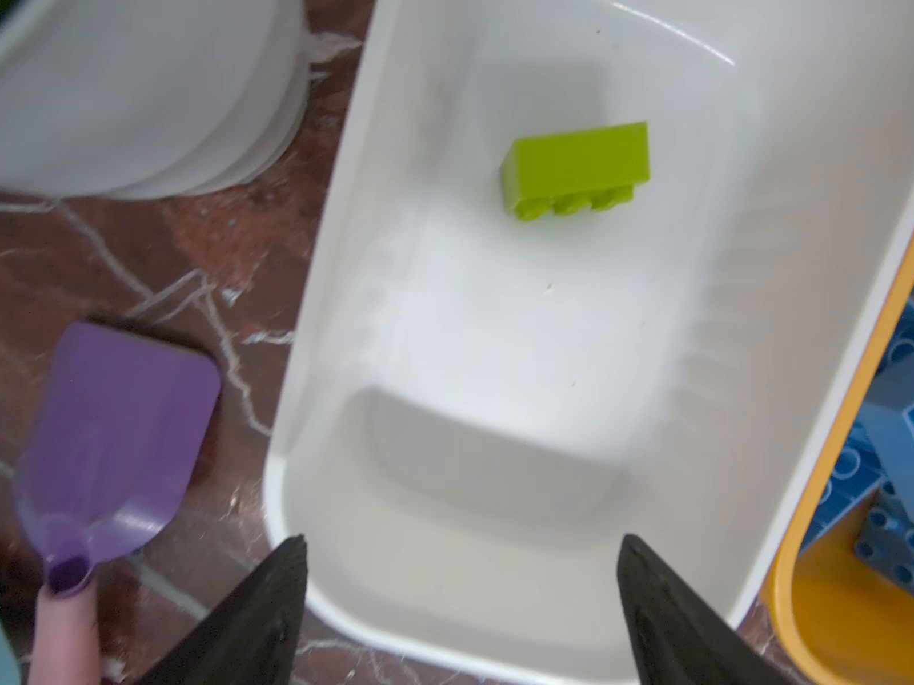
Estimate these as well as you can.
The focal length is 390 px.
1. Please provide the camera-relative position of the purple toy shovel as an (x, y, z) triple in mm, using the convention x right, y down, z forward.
[-144, 42, 157]
